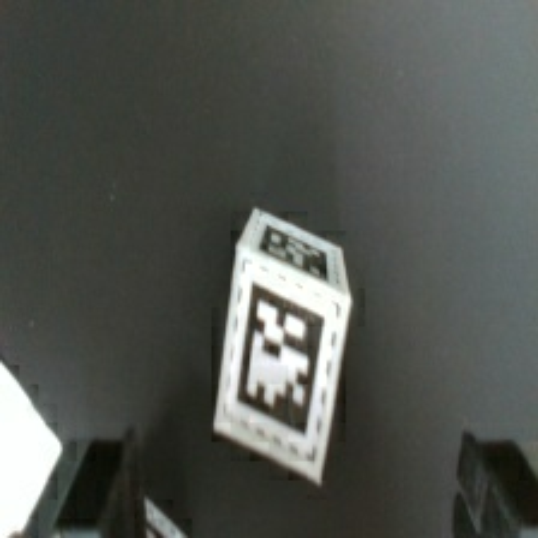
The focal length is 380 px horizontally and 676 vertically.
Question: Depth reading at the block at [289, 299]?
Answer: roughly 100 millimetres

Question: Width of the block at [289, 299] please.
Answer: roughly 31 millimetres

